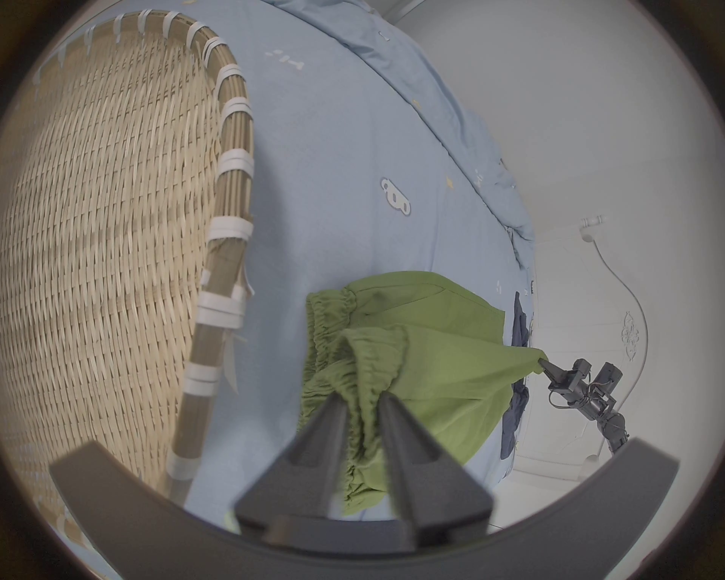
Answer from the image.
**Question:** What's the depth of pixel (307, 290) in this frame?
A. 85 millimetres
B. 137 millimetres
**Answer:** B.

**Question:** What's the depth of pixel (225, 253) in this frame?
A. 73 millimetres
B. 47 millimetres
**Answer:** B.

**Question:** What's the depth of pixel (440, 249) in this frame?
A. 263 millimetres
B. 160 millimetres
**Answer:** A.

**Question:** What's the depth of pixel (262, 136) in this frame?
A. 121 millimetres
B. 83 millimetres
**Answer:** A.

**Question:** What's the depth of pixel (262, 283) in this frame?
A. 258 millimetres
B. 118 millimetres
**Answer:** B.

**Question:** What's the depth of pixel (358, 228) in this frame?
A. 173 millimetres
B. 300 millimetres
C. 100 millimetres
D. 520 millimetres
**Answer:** A.

